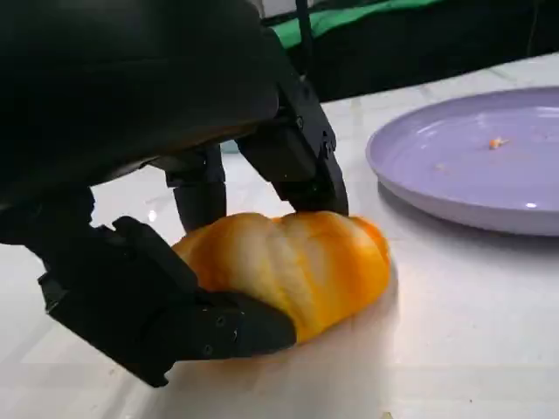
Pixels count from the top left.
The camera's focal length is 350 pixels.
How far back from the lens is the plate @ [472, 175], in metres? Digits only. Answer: 0.225
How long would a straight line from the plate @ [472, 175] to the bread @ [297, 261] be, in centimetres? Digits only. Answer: 16.1
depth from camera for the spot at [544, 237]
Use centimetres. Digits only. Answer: 16.6
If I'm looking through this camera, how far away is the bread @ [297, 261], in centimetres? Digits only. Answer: 12.4
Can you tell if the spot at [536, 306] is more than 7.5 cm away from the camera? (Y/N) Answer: Y
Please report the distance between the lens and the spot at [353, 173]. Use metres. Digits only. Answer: 0.279
